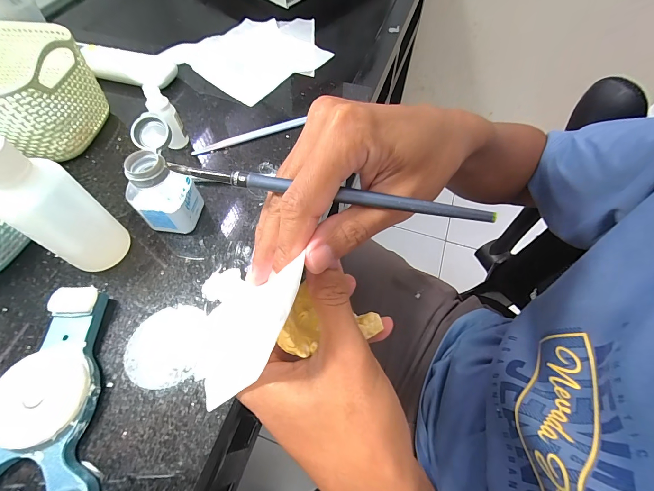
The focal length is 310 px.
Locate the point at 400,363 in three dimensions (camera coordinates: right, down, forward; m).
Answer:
(0.113, 0.183, 0.475)

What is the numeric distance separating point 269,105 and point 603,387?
0.408 meters

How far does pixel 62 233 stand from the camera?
21.5cm

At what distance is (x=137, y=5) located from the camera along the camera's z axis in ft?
2.008

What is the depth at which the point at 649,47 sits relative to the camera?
99.9 centimetres

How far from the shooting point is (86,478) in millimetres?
184

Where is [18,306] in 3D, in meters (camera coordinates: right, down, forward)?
(-0.246, 0.049, 0.245)

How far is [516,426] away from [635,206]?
0.639 ft

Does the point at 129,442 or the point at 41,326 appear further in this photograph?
the point at 41,326

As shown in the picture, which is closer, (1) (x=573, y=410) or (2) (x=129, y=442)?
(2) (x=129, y=442)

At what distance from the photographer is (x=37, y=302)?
24.7cm

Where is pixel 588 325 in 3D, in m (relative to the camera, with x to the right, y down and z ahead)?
(0.205, 0.063, 0.241)

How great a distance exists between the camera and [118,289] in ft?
0.828

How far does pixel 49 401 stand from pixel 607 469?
358mm

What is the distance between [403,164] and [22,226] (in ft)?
0.793

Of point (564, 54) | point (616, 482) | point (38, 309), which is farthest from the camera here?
point (564, 54)

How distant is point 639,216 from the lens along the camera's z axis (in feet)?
0.738

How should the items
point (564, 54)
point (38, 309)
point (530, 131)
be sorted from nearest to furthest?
point (38, 309) < point (530, 131) < point (564, 54)

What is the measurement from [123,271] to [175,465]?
0.508 ft

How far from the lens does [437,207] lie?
0.476 ft

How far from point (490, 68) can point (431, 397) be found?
111.3 centimetres

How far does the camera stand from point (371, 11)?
0.655 m

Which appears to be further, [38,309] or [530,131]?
[530,131]
